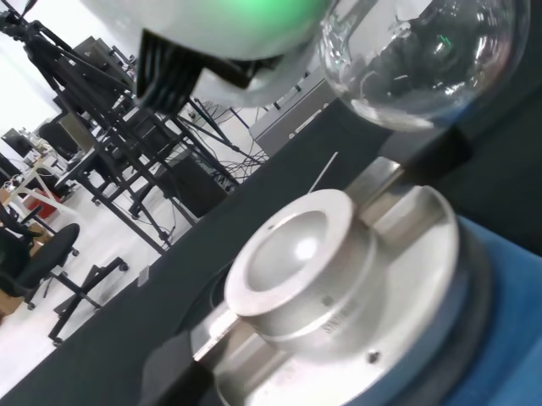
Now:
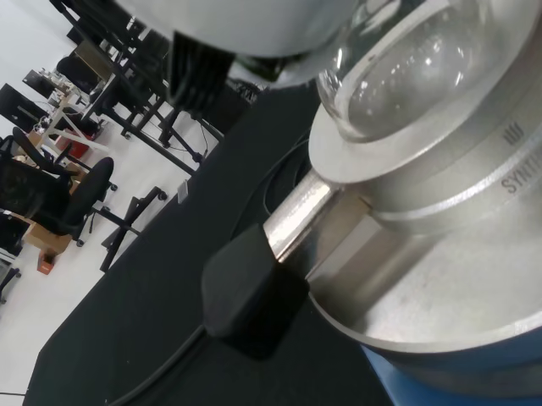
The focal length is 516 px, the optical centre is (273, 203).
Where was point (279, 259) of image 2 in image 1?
[195, 358]
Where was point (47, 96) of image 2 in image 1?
[23, 155]
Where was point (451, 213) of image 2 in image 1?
[297, 341]
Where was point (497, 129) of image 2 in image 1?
[317, 297]
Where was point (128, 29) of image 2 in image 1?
[114, 108]
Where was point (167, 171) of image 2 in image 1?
[131, 242]
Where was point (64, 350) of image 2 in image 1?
out of view
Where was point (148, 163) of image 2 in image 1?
[114, 232]
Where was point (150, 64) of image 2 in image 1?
[131, 141]
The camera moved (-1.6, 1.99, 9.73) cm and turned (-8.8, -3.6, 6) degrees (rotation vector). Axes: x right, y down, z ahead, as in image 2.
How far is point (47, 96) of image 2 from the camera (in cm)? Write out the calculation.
In image 1: (23, 155)
Lens distortion: small
With the camera's turn undone = (23, 155) rotated by (8.8, 3.6, -6) degrees = (49, 101)
Shift in y = 101 - 96 = 5 px, too small to triangulate
Estimated depth ≈ 516.6 cm
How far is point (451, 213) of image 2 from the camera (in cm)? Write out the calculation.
In image 1: (297, 341)
Lens distortion: small
With the camera's turn undone = (297, 341) rotated by (8.8, 3.6, -6) degrees = (338, 255)
Shift in x = 338 - 451 = -113 px
Pixels from centre = 338 - 273 = 65 px
Depth = (focal length * move right - pixels from centre * move ahead) / shift = (516 * (-1.6) - 65 * 9.73) / (-113) = (-825.6 - 632.45) / (-113) = -1458.05 / (-113) = 12.9 cm
